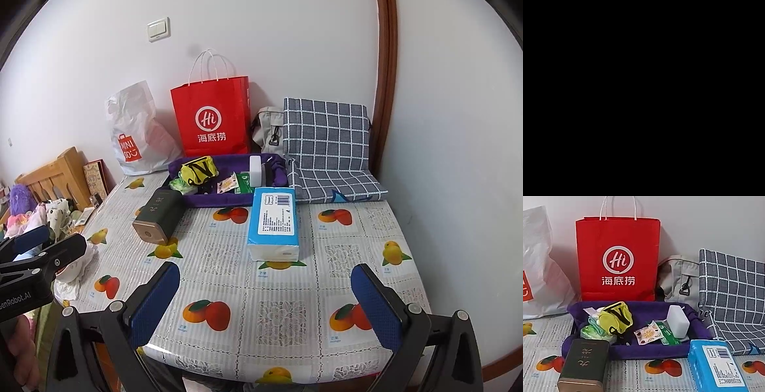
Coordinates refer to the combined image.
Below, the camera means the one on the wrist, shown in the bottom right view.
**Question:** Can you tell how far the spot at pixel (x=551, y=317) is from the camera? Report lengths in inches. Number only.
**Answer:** 23

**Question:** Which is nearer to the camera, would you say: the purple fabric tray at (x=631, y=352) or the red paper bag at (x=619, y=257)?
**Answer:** purple fabric tray

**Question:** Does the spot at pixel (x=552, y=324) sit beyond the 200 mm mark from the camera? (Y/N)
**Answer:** Y

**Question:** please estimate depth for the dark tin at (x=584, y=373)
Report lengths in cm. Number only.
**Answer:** 34

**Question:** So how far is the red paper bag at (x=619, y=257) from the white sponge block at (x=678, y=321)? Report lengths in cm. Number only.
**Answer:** 24

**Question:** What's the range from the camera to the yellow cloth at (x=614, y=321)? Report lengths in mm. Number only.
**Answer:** 483

